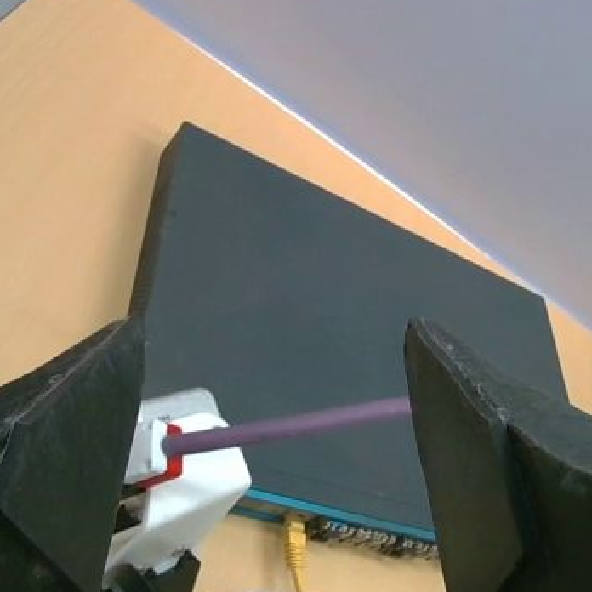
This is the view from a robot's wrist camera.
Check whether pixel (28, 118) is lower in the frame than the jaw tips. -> No
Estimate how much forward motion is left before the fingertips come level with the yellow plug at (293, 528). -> About 53 millimeters
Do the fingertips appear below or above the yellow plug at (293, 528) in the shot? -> Above
